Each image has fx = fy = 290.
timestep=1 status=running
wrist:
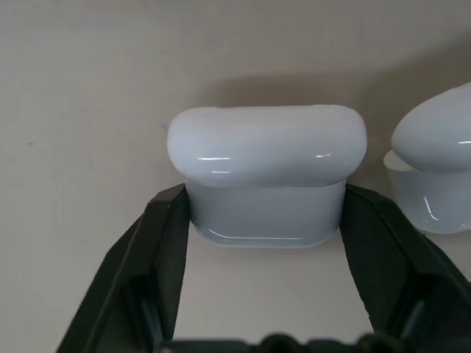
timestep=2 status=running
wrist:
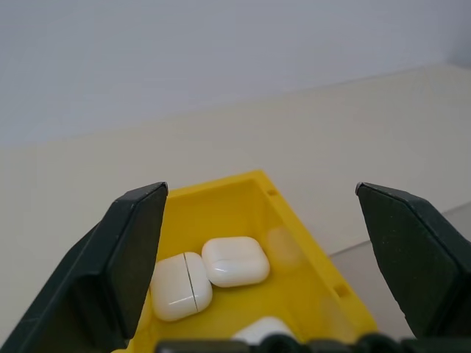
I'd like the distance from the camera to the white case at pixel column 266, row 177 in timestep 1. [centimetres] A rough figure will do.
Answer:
7 cm
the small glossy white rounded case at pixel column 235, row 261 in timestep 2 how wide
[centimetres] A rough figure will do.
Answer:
5 cm
